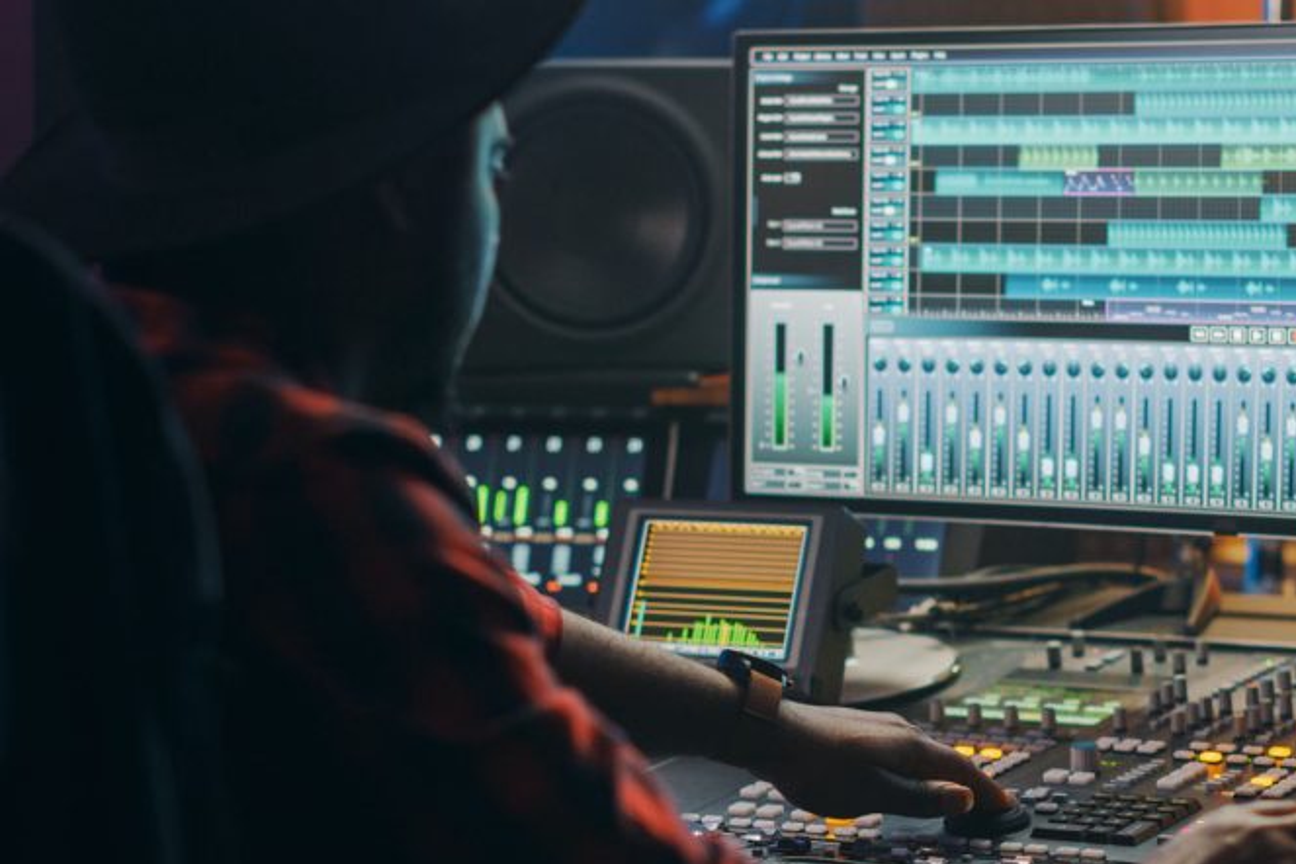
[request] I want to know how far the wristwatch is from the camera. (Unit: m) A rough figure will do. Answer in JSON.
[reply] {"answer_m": 2.2}
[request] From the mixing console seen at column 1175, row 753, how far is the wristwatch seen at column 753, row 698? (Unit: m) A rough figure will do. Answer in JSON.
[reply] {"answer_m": 0.3}
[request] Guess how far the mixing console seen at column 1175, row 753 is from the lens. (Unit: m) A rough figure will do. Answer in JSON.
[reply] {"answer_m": 2.3}
